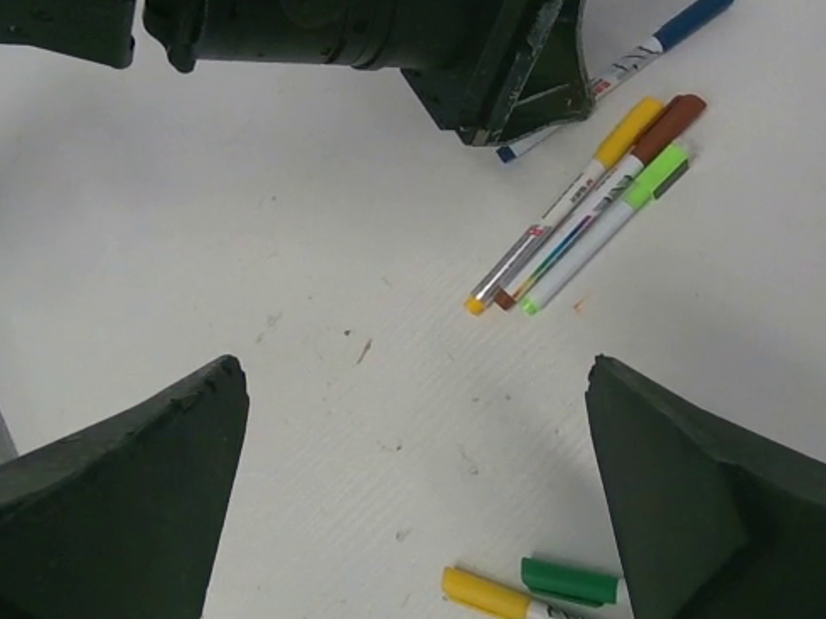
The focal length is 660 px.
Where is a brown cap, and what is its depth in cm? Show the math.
Location: (685, 110)
Edges: (636, 158), (697, 97)
Span in pixels = √((697 - 636)² + (158 - 97)²) = 86 px
True span ≈ 4.1 cm
Depth = focal length × true span / span in pixels = 660 × 4.1 / 86 = 31.5 cm
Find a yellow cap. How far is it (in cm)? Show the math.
Location: (464, 587)
Edges: (442, 580), (526, 611)
Span in pixels = √((526 - 442)² + (611 - 580)²) = 90 px
True span ≈ 4.0 cm
Depth = focal length × true span / span in pixels = 660 × 4.0 / 90 = 29.3 cm
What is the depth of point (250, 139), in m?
0.45
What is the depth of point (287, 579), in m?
0.34
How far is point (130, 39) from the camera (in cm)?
20.6
